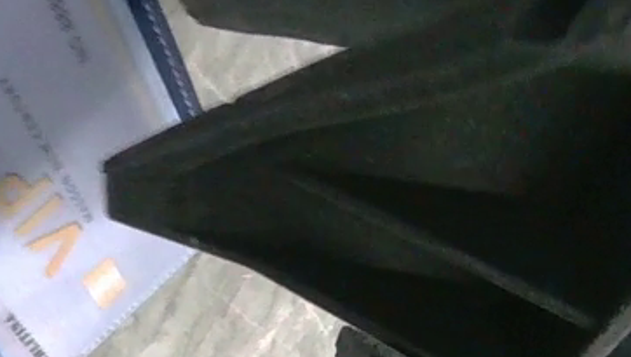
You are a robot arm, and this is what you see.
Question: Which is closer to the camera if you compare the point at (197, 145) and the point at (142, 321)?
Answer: The point at (197, 145)

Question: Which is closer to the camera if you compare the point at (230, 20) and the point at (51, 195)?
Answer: The point at (51, 195)

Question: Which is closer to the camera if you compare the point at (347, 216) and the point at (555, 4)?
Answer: The point at (555, 4)

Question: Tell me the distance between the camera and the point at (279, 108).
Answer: Approx. 11.0 centimeters

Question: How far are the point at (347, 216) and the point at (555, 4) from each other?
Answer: Approx. 4.5 centimeters

